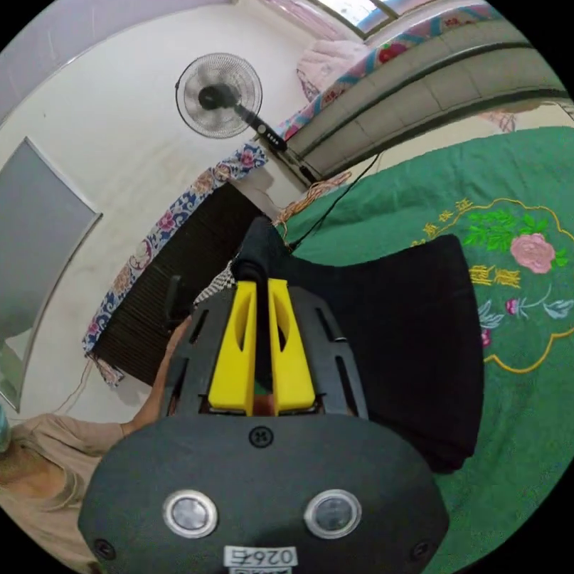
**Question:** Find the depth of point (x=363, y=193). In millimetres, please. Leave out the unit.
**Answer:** 514

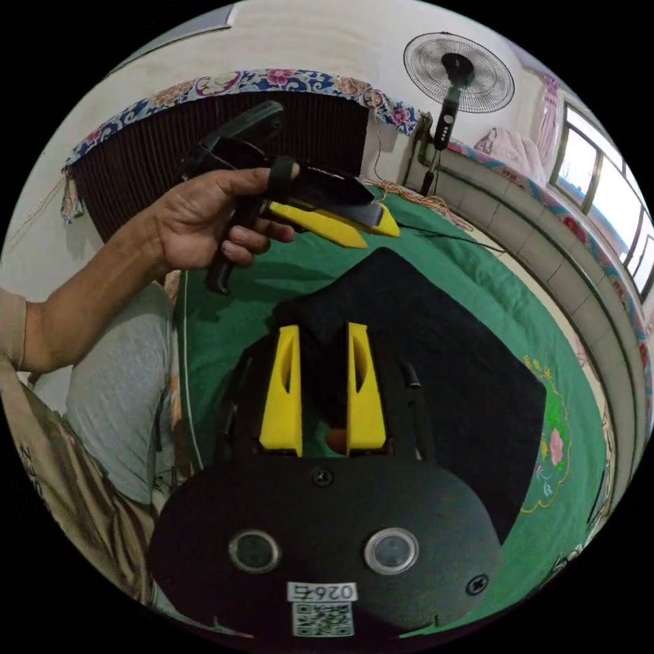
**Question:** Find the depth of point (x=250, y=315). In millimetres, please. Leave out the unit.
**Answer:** 244

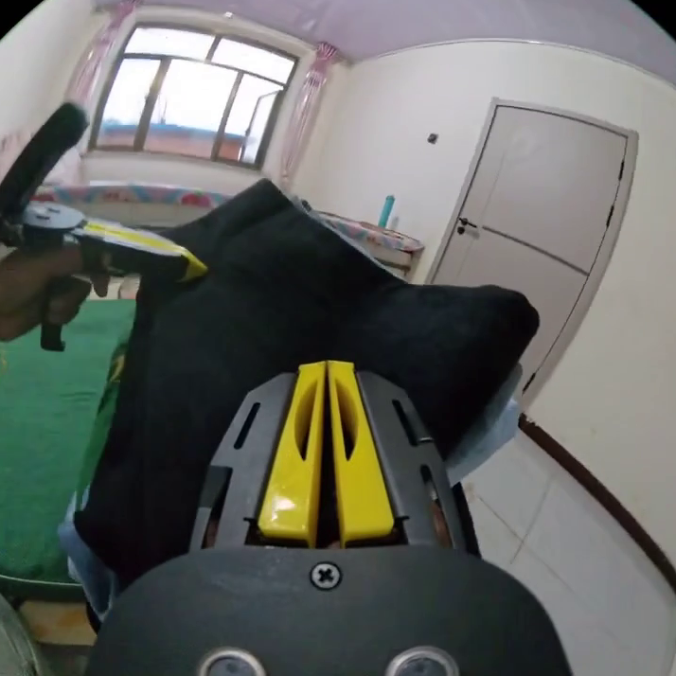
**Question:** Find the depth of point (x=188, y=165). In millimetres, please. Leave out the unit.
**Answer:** 2570

